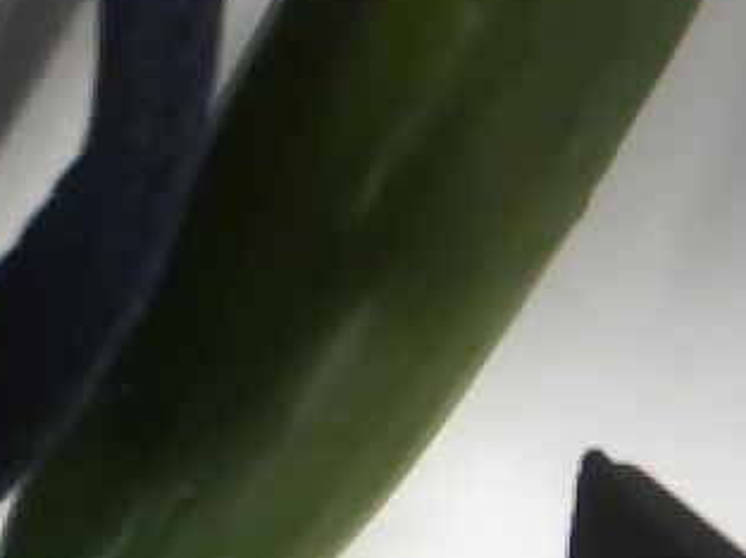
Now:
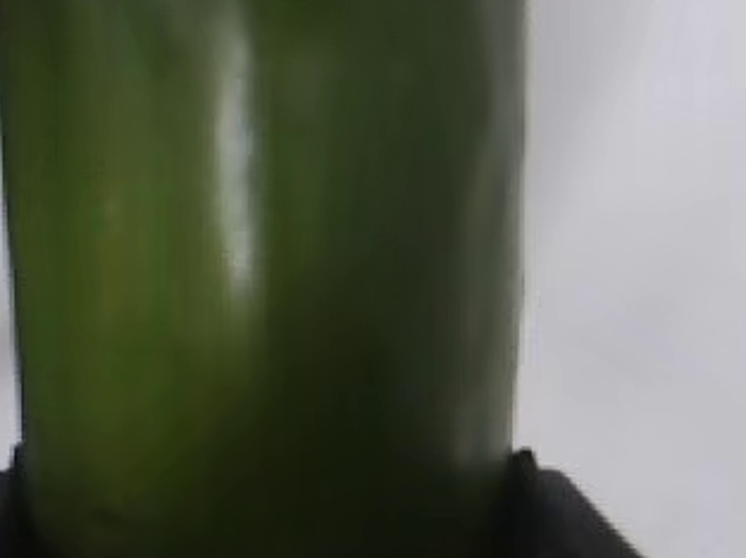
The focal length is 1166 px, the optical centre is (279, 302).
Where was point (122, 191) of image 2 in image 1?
moved
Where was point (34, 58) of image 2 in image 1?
moved
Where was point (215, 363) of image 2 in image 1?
moved
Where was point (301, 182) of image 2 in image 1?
moved
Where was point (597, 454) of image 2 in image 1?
out of view
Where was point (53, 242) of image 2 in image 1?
moved
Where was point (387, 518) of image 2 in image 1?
moved
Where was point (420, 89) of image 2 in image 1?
moved
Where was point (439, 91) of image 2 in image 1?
moved
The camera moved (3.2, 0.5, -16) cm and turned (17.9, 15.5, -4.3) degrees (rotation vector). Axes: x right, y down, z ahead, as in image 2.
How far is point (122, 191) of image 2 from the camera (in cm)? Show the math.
Match in image 1: it moved, so can't triangulate
Estimated depth ≈ 8.7 cm
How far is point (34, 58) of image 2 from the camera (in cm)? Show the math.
Match in image 1: it moved, so can't triangulate
Estimated depth ≈ 8.9 cm
